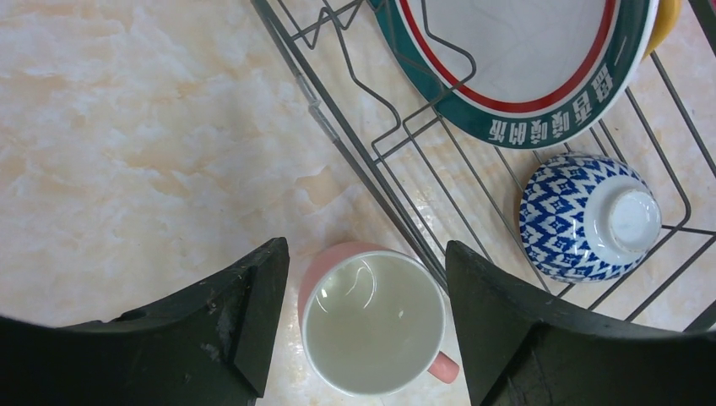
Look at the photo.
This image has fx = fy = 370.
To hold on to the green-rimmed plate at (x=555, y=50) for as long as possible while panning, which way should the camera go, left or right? right
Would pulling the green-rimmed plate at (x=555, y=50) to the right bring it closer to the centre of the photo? no
